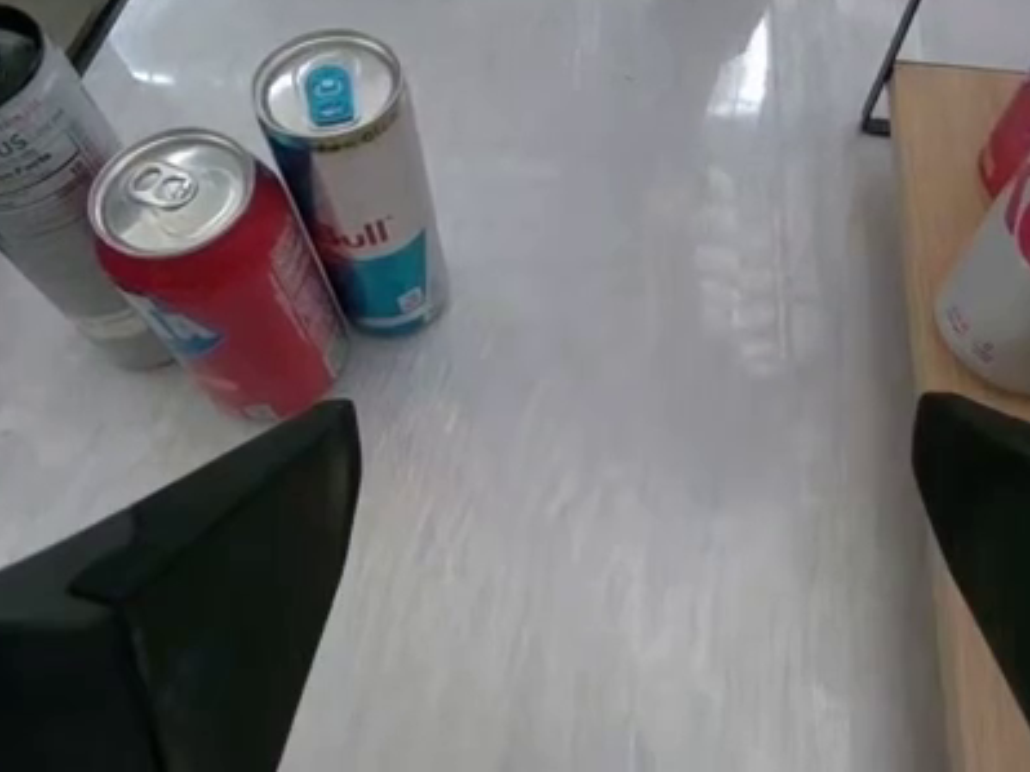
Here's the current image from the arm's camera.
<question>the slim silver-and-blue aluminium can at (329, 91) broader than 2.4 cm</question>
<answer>Yes.</answer>
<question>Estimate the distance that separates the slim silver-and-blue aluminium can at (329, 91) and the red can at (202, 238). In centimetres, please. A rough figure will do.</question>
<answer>6 cm.</answer>
